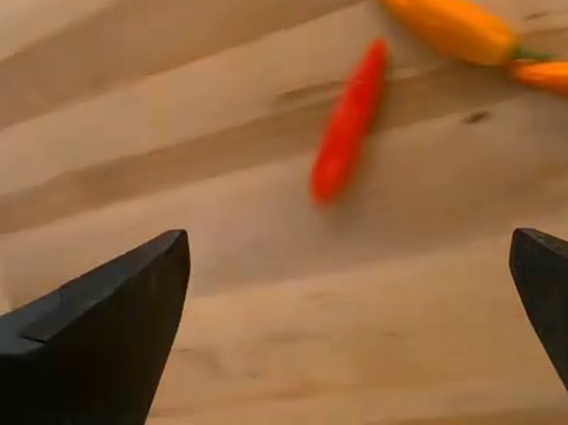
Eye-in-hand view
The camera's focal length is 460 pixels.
hand-cam up/down offset from the gripper's centerline to the red pepper ... 17 millimeters up
the red pepper camera distance ... 154 millimeters
